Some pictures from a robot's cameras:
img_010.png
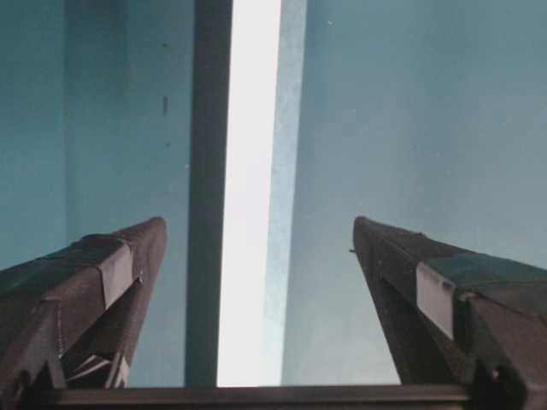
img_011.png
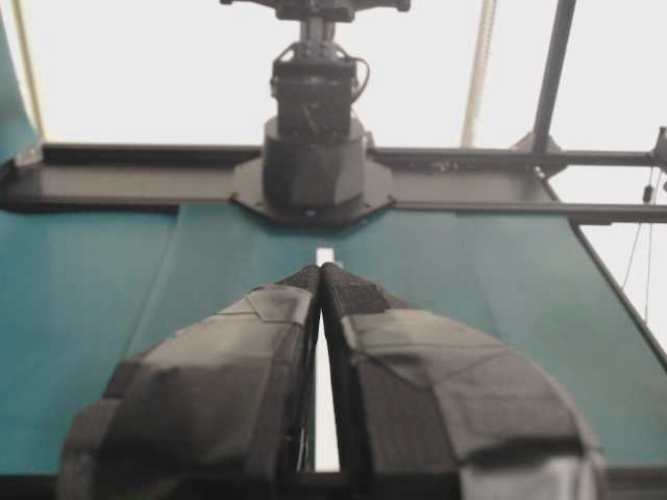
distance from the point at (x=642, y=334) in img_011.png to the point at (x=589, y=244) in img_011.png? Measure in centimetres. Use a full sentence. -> The vector from the point at (x=642, y=334) in img_011.png to the point at (x=589, y=244) in img_011.png has a length of 15.9 centimetres.
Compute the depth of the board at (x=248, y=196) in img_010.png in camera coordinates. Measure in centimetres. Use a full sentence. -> The estimated depth of the board at (x=248, y=196) in img_010.png from the camera is 23.3 centimetres.
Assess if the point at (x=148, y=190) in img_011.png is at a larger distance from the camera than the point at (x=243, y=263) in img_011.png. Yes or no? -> yes
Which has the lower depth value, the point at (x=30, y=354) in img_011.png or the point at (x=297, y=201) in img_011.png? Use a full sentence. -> Out of the point at (x=30, y=354) in img_011.png and the point at (x=297, y=201) in img_011.png, closest to the camera is the point at (x=30, y=354) in img_011.png.
